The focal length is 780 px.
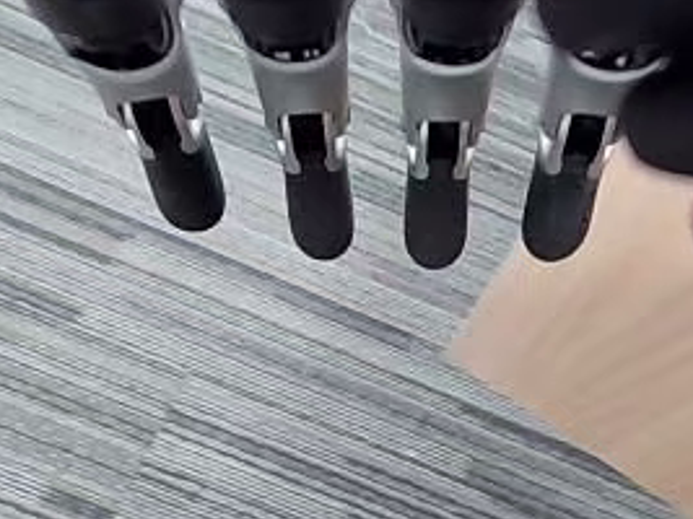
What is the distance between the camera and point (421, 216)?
177 mm

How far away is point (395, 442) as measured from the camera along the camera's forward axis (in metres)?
0.59

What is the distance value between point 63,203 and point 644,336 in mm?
460

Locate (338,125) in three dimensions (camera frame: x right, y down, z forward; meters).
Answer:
(-0.001, -0.024, 0.154)

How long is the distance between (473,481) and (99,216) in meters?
0.36

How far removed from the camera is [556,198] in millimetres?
151

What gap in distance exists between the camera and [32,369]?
58.7cm

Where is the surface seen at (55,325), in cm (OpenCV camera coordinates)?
(-21.4, 5.1, 60.6)

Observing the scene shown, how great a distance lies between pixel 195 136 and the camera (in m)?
0.15

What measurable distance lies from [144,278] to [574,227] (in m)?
0.52

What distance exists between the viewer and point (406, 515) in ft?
1.85

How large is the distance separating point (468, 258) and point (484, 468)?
185mm

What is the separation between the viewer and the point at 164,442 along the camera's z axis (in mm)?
571

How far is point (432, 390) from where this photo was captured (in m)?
0.61

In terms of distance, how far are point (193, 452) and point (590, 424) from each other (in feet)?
0.93

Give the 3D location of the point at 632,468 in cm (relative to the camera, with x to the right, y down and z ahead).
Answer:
(20.0, 14.5, 52.3)

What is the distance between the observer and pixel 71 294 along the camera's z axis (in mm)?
619
